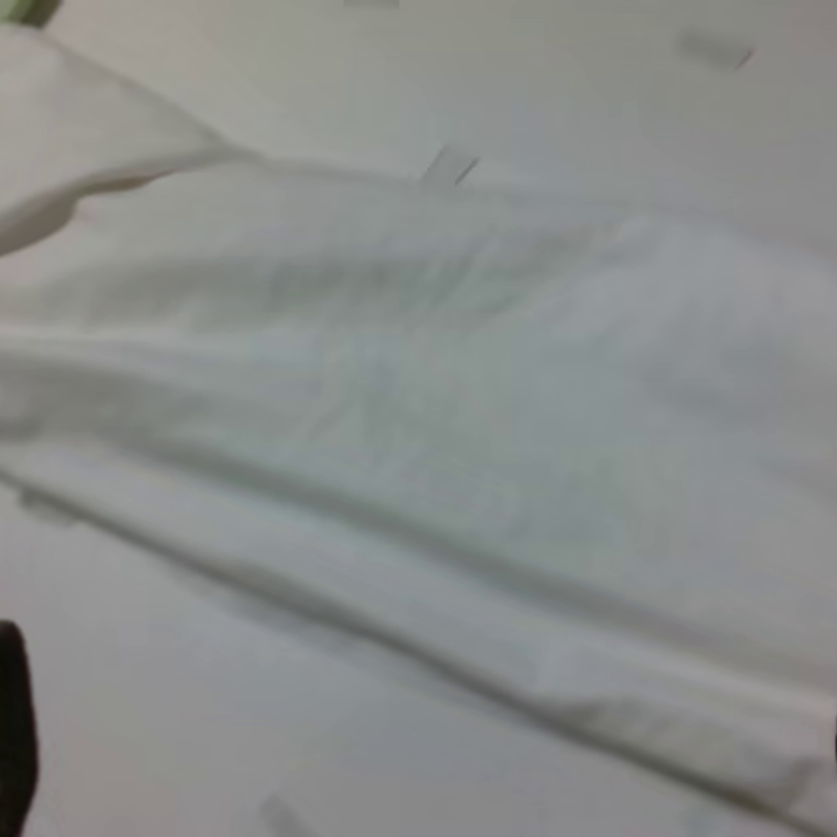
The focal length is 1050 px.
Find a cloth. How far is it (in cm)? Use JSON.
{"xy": [598, 461], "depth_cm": 39.7}
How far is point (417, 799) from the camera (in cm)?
37.0
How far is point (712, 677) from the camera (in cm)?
36.1
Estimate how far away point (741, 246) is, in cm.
41.8
